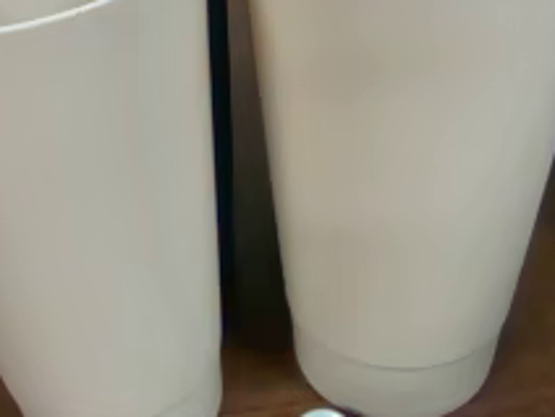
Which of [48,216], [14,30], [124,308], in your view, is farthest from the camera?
[124,308]

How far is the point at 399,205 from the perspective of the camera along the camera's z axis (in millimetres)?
222

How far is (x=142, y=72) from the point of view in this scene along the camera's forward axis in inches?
7.08

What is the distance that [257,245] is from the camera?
35.9 cm

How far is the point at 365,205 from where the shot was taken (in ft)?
0.736

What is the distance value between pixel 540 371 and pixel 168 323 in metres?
0.140

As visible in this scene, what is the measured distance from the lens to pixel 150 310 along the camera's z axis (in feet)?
0.736

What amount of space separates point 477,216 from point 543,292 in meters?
0.119

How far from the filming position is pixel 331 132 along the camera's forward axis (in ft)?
0.701

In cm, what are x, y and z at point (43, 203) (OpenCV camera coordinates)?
(-5.3, -0.1, 18.8)

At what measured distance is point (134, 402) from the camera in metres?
0.246

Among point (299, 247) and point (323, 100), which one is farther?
point (299, 247)

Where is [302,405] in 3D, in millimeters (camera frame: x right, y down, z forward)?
(8, 68, 293)

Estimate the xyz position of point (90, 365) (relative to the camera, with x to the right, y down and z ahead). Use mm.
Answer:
(-52, 43, 230)

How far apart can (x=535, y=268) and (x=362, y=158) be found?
15.3cm

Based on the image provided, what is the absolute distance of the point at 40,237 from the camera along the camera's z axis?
195mm

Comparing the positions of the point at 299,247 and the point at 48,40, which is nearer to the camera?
the point at 48,40

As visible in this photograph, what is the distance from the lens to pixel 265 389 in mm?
299

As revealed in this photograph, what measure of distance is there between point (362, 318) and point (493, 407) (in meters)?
0.068

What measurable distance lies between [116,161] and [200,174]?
0.111ft

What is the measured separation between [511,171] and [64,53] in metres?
0.117

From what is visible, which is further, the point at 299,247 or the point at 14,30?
the point at 299,247

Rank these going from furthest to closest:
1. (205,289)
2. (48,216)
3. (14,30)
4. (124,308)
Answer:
(205,289) → (124,308) → (48,216) → (14,30)
